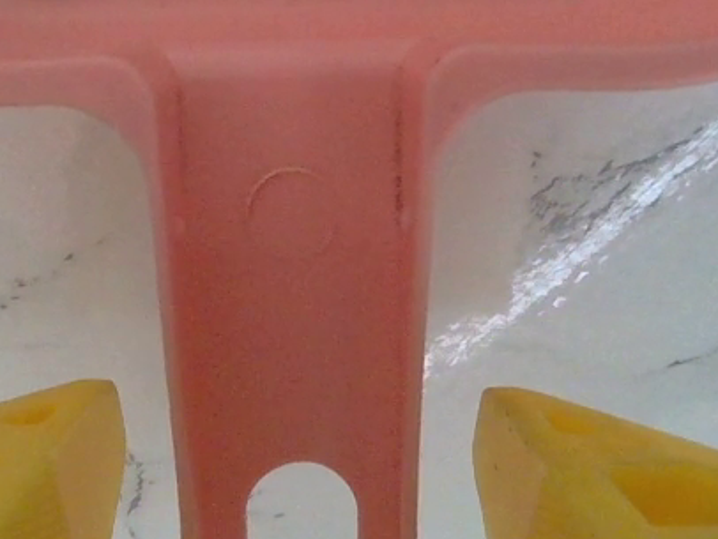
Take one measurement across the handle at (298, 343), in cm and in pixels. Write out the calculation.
Actual span ≈ 2.8 cm
Endpoints: (168, 346), (420, 341)
Apparent span = √((420 - 168)² + (346 - 341)²) = 252 px
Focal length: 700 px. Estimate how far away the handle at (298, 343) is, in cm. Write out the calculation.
Depth = focal length · actual span / apparent span = 700 · 2.8 / 252 = 7.8 cm
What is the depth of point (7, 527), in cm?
6.5
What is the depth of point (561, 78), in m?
0.063
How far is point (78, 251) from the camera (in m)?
0.104
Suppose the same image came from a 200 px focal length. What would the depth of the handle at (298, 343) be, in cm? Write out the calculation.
Depth = focal length · actual span / apparent span = 200 · 2.8 / 252 = 2.2 cm
